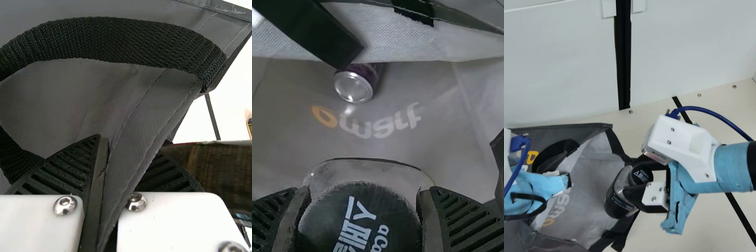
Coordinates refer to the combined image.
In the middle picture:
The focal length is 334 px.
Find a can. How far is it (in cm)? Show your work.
Location: (353, 84)
Edges: (334, 83), (376, 83)
Size in the image = 376 − 334 = 42 px
Physical size ≈ 5.5 cm
Depth = focal length × physical size ÷ size in the image = 334 × 5.5 ÷ 42 = 43.7 cm
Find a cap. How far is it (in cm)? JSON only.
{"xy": [358, 244], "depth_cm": 9.5}
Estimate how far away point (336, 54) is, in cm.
20.1
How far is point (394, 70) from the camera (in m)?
0.47
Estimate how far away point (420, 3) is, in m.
0.18
